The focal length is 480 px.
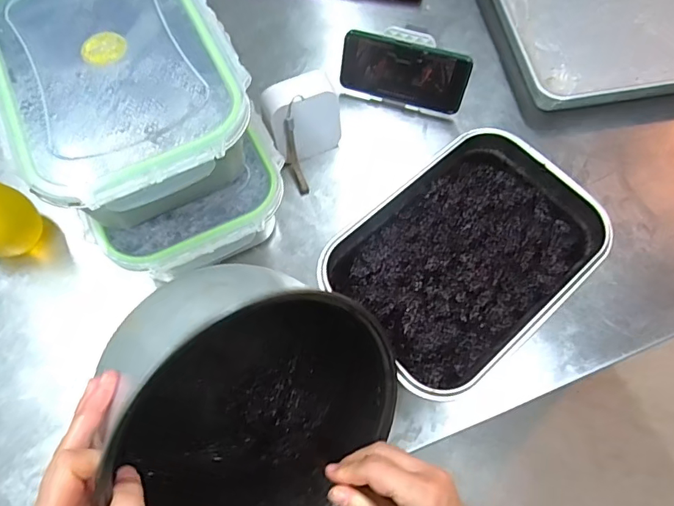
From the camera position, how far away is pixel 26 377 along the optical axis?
1.686 feet

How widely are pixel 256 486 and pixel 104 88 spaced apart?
38.9cm

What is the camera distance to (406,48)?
1.955 ft

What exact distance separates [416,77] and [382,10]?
19.5cm

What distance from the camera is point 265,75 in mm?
681

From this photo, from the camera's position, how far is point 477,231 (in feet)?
1.70

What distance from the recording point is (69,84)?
415 millimetres

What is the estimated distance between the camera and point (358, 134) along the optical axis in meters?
0.66

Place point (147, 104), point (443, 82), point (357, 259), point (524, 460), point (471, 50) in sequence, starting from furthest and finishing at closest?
point (524, 460) → point (471, 50) → point (443, 82) → point (357, 259) → point (147, 104)

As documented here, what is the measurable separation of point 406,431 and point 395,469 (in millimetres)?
164

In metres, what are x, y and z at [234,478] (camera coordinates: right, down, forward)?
(-0.099, 0.216, 0.456)

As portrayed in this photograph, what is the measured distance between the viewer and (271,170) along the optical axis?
1.640ft

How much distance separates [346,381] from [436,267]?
152 millimetres

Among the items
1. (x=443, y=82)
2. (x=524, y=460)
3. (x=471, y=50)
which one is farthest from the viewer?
(x=524, y=460)

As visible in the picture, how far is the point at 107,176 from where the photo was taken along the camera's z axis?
38.4 cm

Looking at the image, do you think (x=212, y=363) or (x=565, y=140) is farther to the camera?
(x=565, y=140)

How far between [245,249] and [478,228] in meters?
0.27

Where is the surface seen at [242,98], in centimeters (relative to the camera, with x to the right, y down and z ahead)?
(-8.2, -13.5, 41.3)

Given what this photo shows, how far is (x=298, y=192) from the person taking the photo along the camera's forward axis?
23.97 inches

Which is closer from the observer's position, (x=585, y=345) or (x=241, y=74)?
(x=241, y=74)

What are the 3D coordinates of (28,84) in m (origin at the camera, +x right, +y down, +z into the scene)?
(-0.271, -0.148, 0.417)

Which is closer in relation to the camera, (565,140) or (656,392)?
(565,140)

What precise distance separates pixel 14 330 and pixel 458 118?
23.98 inches
